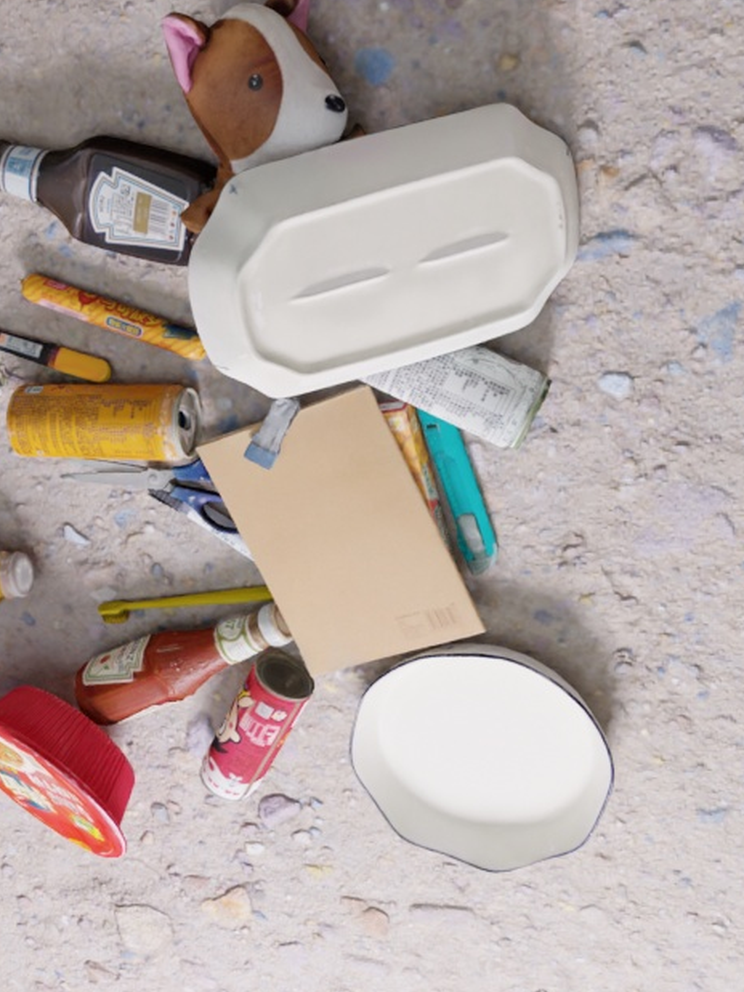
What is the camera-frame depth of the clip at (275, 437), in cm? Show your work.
Edge pixels: (294, 397), (261, 468)
Real size parallel to the image plane ≈ 5.7 cm
Apparent size = √((294 - 261)² + (468 - 397)²) = 78 px
Focal length ≈ 1470 px
Depth = focal length × real size / apparent size = 1470 × 5.7 / 78 = 107.4 cm
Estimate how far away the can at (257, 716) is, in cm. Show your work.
Edge pixels: (295, 655), (217, 797)
Real size parallel to the image plane ≈ 13.5 cm
Apparent size = √((295 - 217)² + (797 - 655)²) = 162 px
Depth = focal length × real size / apparent size = 1470 × 13.5 / 162 = 122.5 cm
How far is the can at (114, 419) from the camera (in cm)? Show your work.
Edge pixels: (5, 422), (200, 422)
Real size parallel to the image plane ≈ 15.1 cm
Apparent size = 200 - 5 = 195 px
Depth = focal length × real size / apparent size = 1470 × 15.1 / 195 = 113.8 cm
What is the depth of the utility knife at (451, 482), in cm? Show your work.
Edge pixels: (430, 413), (479, 574)
Real size parallel to the image plane ≈ 12.3 cm
Apparent size = √((479 - 430)² + (574 - 413)²) = 168 px
Depth = focal length × real size / apparent size = 1470 × 12.3 / 168 = 107.6 cm
